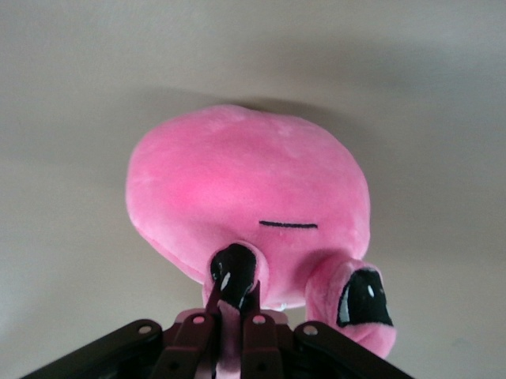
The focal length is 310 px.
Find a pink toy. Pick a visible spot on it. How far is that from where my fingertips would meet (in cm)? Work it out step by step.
Where the fingertips would meet: at (236, 308), depth ≈ 16.4 cm
Pink toy: at (261, 183), depth ≈ 17.6 cm
Forward = object depth - fingertip depth = 17.6 - 16.4 = 1.2 cm
Right of the fingertips ≈ 1.4 cm
Down from the fingertips ≈ -6.8 cm
Distance = √(forward² + right² + down²) = √(1.2² + 1.4² + (-6.8)²) = 7.0 cm
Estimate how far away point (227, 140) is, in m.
0.20
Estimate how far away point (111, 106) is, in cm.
31.2
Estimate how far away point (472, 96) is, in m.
0.30
